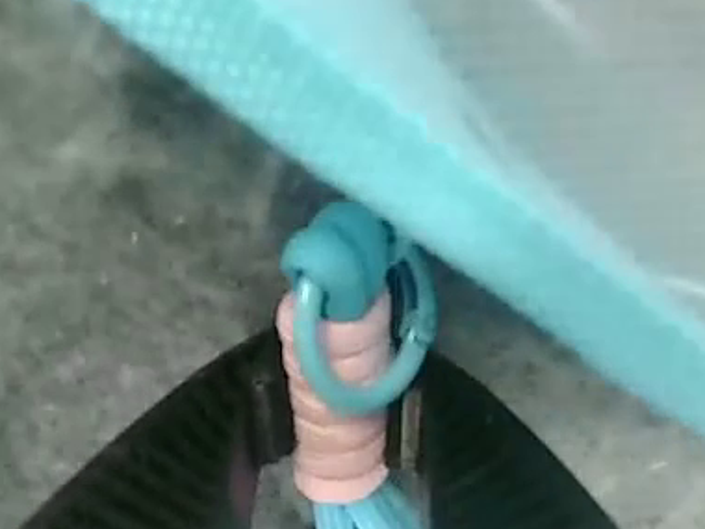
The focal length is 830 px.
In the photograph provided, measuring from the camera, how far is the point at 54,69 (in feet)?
0.301

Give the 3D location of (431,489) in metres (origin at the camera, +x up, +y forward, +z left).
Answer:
(-0.026, 0.099, -0.009)

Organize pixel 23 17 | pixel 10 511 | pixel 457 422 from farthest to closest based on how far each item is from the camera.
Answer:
pixel 10 511 → pixel 457 422 → pixel 23 17

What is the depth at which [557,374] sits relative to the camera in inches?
4.47

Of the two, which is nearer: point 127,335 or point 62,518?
point 62,518

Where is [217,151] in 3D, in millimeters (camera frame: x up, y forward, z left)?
(13, 96, 15)

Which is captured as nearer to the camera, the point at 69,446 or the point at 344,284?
the point at 344,284

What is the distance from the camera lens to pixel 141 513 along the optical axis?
0.094 metres

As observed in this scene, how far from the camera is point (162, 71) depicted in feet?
0.300

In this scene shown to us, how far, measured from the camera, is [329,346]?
0.337 ft

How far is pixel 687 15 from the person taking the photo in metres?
0.085

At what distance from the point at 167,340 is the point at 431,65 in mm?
52

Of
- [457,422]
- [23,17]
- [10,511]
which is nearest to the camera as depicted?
[23,17]

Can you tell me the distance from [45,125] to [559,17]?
0.190 feet

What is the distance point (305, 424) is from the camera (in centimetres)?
11.3

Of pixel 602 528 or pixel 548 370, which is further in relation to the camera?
pixel 548 370

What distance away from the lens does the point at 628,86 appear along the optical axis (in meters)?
0.089

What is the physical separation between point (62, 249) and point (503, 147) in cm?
5.6

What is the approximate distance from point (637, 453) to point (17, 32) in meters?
0.098

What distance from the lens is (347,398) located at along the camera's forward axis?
0.348ft

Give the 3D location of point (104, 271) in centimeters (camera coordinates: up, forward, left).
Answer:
(-0.1, 10.7, 3.1)
